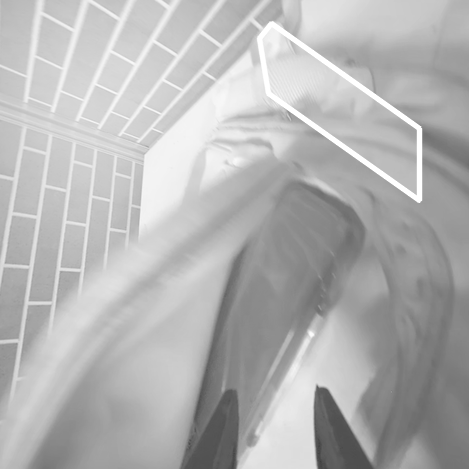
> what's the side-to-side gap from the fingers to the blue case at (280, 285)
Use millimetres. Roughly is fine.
6 to the right
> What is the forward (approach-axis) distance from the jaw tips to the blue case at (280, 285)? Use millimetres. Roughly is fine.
60
